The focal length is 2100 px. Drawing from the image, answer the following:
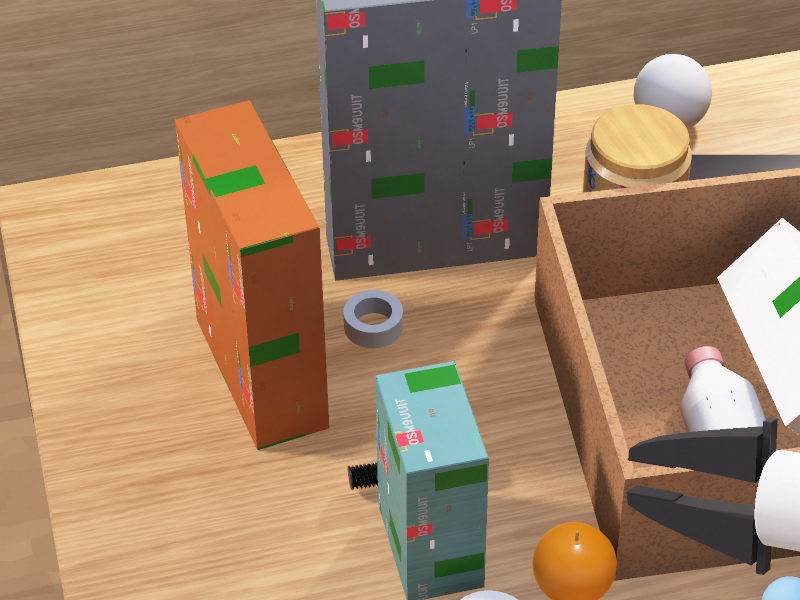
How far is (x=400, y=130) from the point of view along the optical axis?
1.70m

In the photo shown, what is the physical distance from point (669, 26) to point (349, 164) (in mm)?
597

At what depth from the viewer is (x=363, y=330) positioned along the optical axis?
1747 mm

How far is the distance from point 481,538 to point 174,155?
747 millimetres

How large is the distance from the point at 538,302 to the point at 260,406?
0.27 meters

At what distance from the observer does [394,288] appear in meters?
1.81

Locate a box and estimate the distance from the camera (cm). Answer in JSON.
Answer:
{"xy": [255, 272], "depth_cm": 154.2}

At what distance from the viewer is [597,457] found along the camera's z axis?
5.237 feet

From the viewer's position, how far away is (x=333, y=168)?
1.72m

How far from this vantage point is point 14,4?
6.464ft

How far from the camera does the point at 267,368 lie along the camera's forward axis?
161.9 cm

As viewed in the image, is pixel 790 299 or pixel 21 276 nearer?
pixel 790 299

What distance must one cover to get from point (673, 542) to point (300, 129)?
76.2 cm

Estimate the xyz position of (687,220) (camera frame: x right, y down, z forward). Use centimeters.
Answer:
(23.8, -6.6, 174.4)

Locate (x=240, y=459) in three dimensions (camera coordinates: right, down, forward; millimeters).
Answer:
(-127, 127, 1675)

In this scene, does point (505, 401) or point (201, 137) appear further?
point (505, 401)

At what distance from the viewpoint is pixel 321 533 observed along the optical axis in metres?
1.62

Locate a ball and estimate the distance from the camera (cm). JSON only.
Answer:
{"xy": [675, 87], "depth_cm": 189.5}

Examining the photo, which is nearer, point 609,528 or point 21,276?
point 609,528
